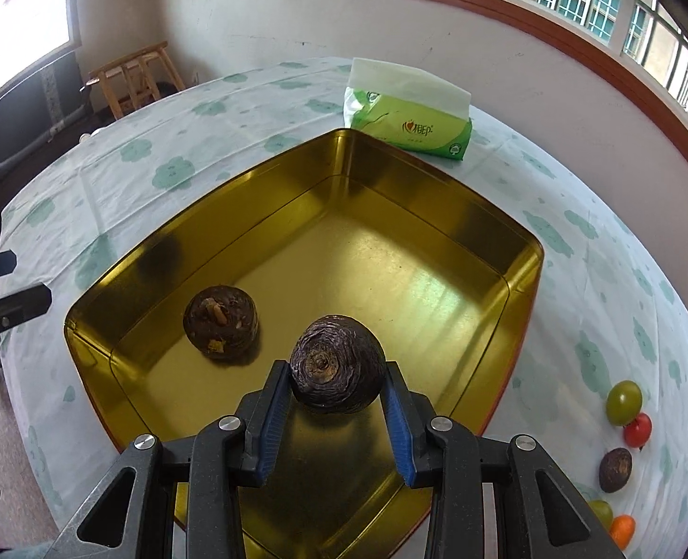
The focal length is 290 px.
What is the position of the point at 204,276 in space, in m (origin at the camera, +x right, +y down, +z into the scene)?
(-0.090, -0.002, 0.171)

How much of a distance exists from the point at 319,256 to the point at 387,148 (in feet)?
0.310

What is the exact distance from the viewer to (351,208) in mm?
220

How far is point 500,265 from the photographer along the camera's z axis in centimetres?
18.5

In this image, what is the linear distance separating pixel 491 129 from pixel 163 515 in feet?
1.781

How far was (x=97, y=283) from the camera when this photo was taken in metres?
0.107

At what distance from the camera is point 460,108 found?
250 millimetres

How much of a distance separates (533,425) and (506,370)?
80 millimetres

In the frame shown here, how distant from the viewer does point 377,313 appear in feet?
0.566

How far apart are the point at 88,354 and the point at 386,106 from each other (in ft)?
1.020

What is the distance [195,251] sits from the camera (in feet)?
0.532

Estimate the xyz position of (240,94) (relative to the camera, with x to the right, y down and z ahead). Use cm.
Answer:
(-15.4, -28.7, 35.8)

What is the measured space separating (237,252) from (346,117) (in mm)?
188

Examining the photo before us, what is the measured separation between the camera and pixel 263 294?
17.0cm

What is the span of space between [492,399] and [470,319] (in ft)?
0.269

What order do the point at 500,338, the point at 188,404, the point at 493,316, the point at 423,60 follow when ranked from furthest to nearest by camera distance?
1. the point at 423,60
2. the point at 493,316
3. the point at 500,338
4. the point at 188,404

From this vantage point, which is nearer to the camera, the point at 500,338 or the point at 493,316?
the point at 500,338

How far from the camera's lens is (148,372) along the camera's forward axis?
13.2 centimetres

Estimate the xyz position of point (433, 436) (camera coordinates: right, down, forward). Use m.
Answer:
(0.026, 0.044, 0.070)

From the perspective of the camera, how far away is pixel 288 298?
0.561 ft

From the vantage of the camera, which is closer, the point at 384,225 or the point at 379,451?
the point at 379,451

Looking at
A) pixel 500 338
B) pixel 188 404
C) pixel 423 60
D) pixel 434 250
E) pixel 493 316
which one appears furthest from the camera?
pixel 423 60

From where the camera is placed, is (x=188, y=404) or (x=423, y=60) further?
(x=423, y=60)
